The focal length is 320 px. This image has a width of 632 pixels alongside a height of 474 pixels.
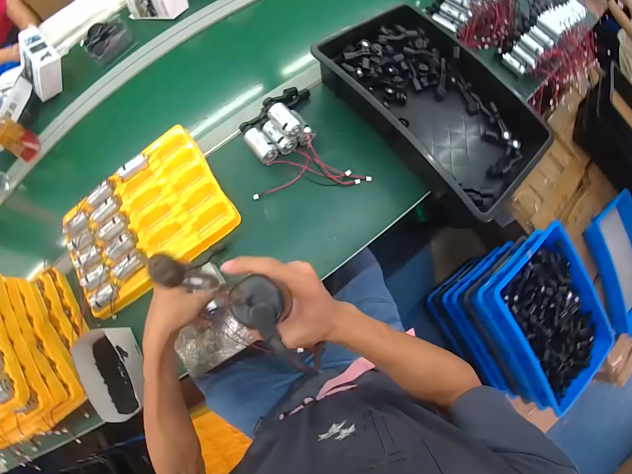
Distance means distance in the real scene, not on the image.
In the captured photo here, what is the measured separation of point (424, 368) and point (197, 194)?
1.407ft

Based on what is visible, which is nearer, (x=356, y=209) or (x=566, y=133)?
(x=356, y=209)

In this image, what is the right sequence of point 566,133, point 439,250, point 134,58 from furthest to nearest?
point 439,250, point 566,133, point 134,58

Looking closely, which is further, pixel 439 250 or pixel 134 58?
pixel 439 250

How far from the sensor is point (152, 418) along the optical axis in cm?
31.6

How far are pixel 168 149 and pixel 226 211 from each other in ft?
0.59

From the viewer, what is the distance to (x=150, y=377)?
0.33 meters

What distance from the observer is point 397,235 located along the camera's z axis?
4.374ft

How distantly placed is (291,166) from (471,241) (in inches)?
35.10

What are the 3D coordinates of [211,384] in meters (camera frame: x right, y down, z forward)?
(-0.218, 0.325, 0.612)

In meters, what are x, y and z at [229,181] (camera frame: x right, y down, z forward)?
(-0.147, -0.095, 0.524)

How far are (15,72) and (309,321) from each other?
0.99 meters

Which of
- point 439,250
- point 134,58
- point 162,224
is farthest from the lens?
point 439,250

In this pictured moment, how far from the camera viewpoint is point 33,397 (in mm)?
271

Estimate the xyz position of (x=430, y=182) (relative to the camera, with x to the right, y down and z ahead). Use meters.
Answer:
(0.194, -0.089, 0.504)

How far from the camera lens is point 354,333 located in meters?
0.31

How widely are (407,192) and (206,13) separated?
66.3 cm

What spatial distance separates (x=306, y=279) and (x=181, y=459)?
11.95 inches

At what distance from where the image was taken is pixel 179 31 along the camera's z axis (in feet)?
2.03

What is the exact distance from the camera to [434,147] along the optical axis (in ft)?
4.82

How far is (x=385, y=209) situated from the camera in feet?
1.70

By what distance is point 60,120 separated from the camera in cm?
56.4
